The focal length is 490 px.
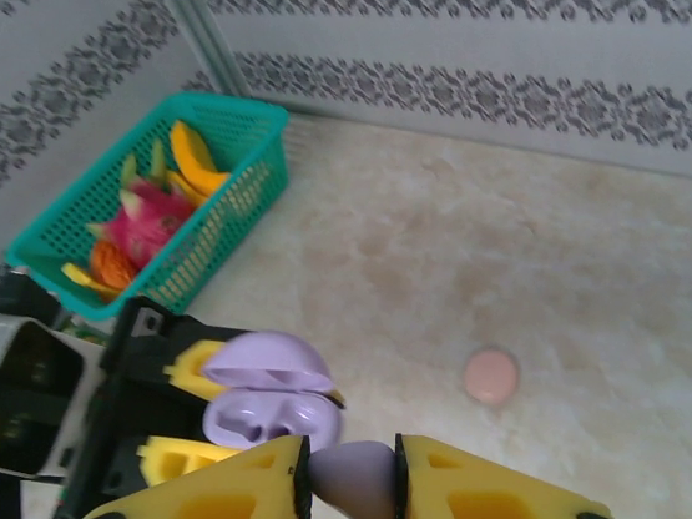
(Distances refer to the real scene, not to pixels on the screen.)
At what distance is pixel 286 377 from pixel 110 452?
0.075 metres

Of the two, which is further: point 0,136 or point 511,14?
point 0,136

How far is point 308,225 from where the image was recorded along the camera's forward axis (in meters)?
0.656

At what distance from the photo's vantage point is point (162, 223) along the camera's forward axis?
607 millimetres

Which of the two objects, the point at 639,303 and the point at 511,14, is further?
the point at 511,14

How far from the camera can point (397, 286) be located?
0.550 metres

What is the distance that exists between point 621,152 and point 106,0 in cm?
68.0

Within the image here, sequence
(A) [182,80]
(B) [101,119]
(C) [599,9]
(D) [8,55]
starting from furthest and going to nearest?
(A) [182,80]
(B) [101,119]
(D) [8,55]
(C) [599,9]

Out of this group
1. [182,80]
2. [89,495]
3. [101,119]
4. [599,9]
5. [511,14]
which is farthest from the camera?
[182,80]

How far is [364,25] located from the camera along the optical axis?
2.020 ft

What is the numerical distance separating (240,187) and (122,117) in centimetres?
25.4

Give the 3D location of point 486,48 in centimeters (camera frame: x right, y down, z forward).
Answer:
(15.5, -23.2, 54.3)

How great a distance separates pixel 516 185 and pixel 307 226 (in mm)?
268

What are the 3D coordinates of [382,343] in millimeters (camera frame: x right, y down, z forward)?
(38, 88, 512)

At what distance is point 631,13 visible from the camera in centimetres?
43.6

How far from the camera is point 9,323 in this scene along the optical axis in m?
0.141

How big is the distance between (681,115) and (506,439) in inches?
14.09

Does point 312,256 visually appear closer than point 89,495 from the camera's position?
No

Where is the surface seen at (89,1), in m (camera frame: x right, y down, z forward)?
(-0.336, -0.337, 0.650)

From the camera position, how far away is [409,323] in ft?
1.693

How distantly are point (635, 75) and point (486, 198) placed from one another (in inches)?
7.55

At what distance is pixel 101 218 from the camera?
0.717 meters

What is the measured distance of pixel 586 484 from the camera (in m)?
0.377
